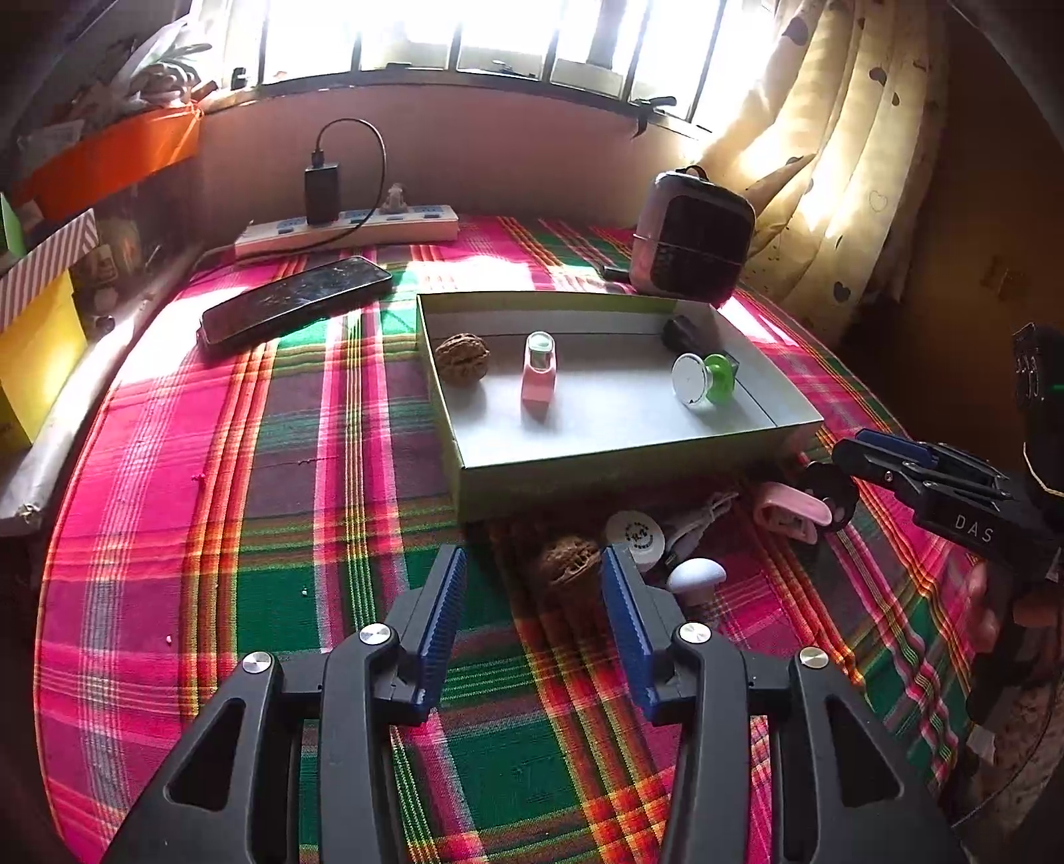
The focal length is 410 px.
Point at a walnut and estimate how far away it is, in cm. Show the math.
Position in the image: (461, 357)
Edge pixels: (434, 360), (489, 360)
Span in pixels = 489 − 434 = 55 px
Physical span ≈ 3.0 cm
Distance = focal length × physical span ÷ span in pixels = 410 × 3.0 ÷ 55 = 22.4 cm
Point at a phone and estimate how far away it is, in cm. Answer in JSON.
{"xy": [296, 300], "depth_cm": 26.0}
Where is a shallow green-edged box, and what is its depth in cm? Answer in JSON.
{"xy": [586, 472], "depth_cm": 17.0}
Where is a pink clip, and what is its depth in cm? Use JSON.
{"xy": [539, 376], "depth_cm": 22.0}
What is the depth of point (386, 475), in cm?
18.5
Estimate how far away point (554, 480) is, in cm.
16.6
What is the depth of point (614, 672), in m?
0.139
